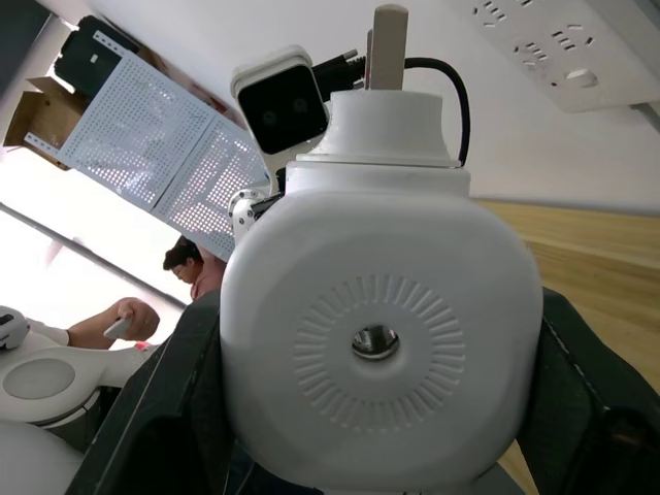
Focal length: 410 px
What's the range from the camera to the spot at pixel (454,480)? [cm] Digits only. 7.5
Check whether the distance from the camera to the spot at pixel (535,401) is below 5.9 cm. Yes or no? no
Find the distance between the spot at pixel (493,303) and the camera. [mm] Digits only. 68
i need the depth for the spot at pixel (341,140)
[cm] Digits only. 7.5
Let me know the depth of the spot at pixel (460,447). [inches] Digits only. 2.9
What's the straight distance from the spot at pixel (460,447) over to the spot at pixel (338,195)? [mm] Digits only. 51
